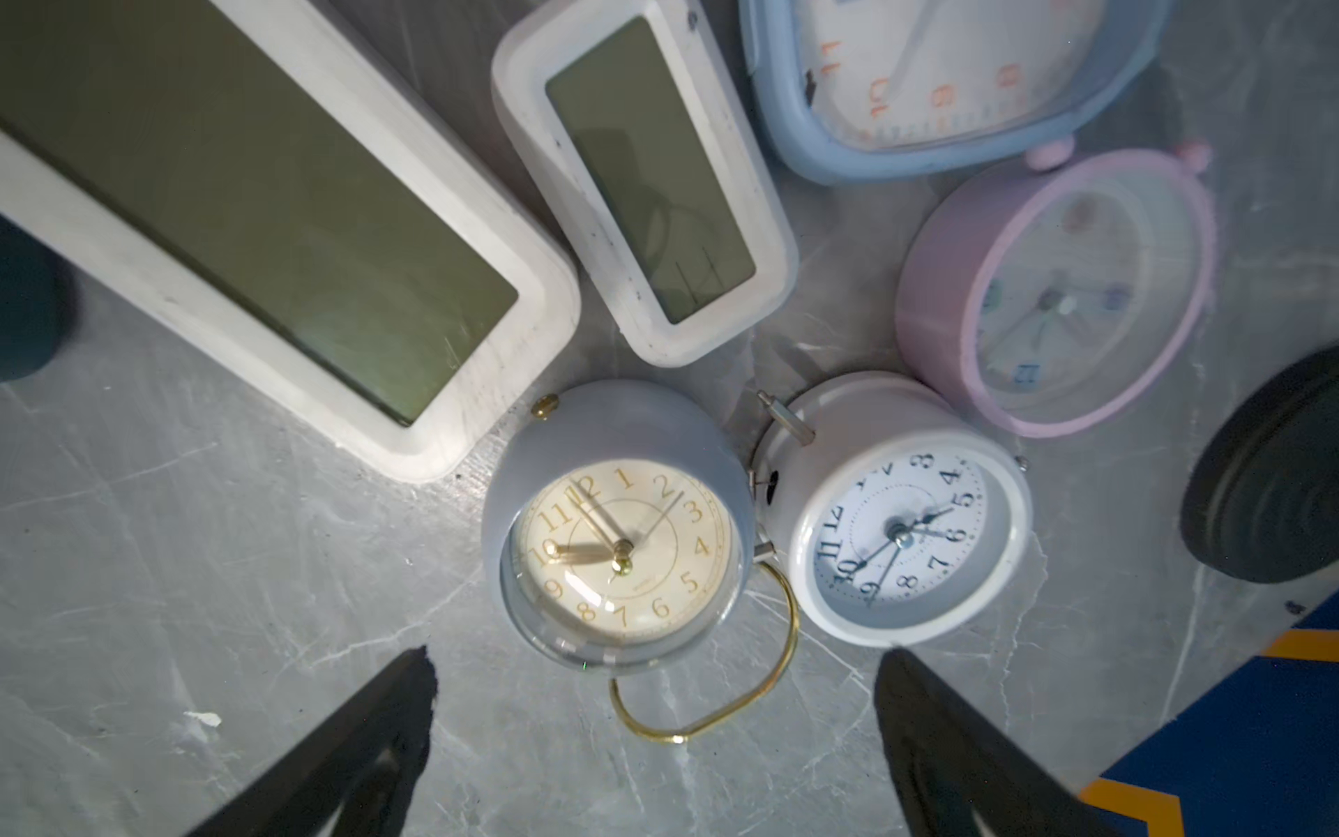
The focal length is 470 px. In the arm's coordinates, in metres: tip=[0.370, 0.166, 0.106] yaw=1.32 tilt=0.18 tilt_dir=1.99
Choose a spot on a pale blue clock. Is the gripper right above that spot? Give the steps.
Pale blue clock: at (943, 74)
Going straight down, the gripper lands at: (636, 530)
Error right in the picture ≈ 0.080 m
Error up in the picture ≈ 0.114 m
Picture right, in the arm's axes = (cos(yaw), sin(yaw)) = (cos(1.32), sin(1.32)) = (0.248, 0.969)
Picture up, in the arm's axes = (-sin(yaw), cos(yaw)) = (-0.969, 0.248)
Move = error right × picture right + error up × picture up = 0.080 × (0.248, 0.969) + 0.114 × (-0.969, 0.248) = (-0.091, 0.106) m
Goal = tip + move = (0.370, 0.166) + (-0.091, 0.106) = (0.279, 0.272) m
Distance to move = √((-0.091)² + 0.106²) = 0.140 m
Lined up (within 0.02 m)? 0.140 ≥ 0.02, so no
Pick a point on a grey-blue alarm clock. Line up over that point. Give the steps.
Grey-blue alarm clock: at (622, 535)
Going straight down, the gripper lands at: (636, 530)
Error right in the picture ≈ -0.004 m
Error up in the picture ≈ -0.002 m
Picture right, in the arm's axes = (cos(yaw), sin(yaw)) = (cos(1.32), sin(1.32)) = (0.248, 0.969)
Picture up, in the arm's axes = (-sin(yaw), cos(yaw)) = (-0.969, 0.248)
Move = error right × picture right + error up × picture up = -0.004 × (0.248, 0.969) + (-0.002) × (-0.969, 0.248) = (0.001, -0.004) m
Goal = tip + move = (0.370, 0.166) + (0.001, -0.004) = (0.371, 0.162) m
Distance to move = √(0.001² + (-0.004)²) = 0.004 m
Lined up already (within 0.02 m)? 0.004 < 0.02, so yes
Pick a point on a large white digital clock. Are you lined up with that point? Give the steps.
Large white digital clock: at (277, 216)
Going straight down, the gripper lands at: (636, 530)
Error right in the picture ≈ -0.076 m
Error up in the picture ≈ 0.081 m
Picture right, in the arm's axes = (cos(yaw), sin(yaw)) = (cos(1.32), sin(1.32)) = (0.248, 0.969)
Picture up, in the arm's axes = (-sin(yaw), cos(yaw)) = (-0.969, 0.248)
Move = error right × picture right + error up × picture up = -0.076 × (0.248, 0.969) + 0.081 × (-0.969, 0.248) = (-0.097, -0.054) m
Goal = tip + move = (0.370, 0.166) + (-0.097, -0.054) = (0.273, 0.112) m
Distance to move = √((-0.097)² + (-0.054)²) = 0.111 m
Lined up (within 0.02 m)? 0.111 ≥ 0.02, so no
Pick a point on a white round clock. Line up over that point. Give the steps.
White round clock: at (897, 523)
Going straight down, the gripper lands at: (636, 530)
Error right in the picture ≈ 0.091 m
Error up in the picture ≈ -0.009 m
Picture right, in the arm's axes = (cos(yaw), sin(yaw)) = (cos(1.32), sin(1.32)) = (0.248, 0.969)
Picture up, in the arm's axes = (-sin(yaw), cos(yaw)) = (-0.969, 0.248)
Move = error right × picture right + error up × picture up = 0.091 × (0.248, 0.969) + (-0.009) × (-0.969, 0.248) = (0.031, 0.086) m
Goal = tip + move = (0.370, 0.166) + (0.031, 0.086) = (0.401, 0.252) m
Distance to move = √(0.031² + 0.086²) = 0.091 m
Lined up already (within 0.02 m)? 0.091 ≥ 0.02, so no
